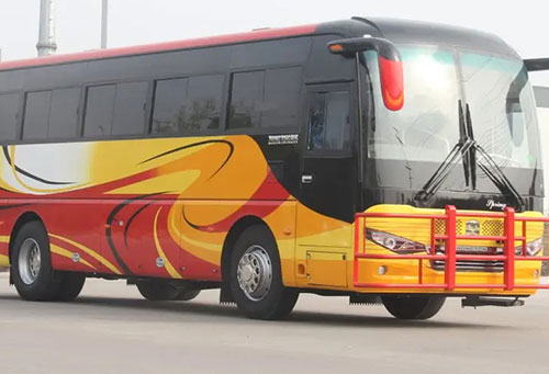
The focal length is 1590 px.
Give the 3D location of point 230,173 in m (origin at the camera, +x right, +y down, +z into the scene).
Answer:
(-0.56, -0.17, 19.90)

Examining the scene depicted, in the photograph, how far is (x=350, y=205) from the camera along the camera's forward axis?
59.3 feet

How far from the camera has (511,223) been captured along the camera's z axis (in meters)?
18.6

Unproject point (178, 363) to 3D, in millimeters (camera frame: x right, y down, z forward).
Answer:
(-789, 1451, 13024)

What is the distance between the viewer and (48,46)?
112 ft

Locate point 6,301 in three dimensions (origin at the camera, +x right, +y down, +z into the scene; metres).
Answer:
(-4.03, 1.71, 23.79)

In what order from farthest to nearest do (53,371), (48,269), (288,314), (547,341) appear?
(48,269) → (288,314) → (547,341) → (53,371)

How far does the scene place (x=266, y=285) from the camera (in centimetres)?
1926

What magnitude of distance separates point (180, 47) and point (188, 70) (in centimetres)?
45

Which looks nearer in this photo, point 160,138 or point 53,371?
point 53,371

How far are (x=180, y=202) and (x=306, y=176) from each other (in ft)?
9.11

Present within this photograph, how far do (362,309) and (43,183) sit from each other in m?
5.10

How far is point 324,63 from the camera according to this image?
18.7 m

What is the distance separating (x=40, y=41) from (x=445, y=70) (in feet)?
55.9

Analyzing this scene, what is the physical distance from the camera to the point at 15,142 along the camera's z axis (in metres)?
24.4

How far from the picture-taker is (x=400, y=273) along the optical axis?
58.8 ft

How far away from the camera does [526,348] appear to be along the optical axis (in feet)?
50.8

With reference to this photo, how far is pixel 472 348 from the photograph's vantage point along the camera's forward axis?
15.4 m

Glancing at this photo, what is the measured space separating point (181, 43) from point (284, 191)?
346cm

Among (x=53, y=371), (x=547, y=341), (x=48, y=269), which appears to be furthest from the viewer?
(x=48, y=269)

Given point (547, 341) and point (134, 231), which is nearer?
point (547, 341)

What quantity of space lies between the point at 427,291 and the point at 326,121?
2320 millimetres

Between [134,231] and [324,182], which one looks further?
[134,231]
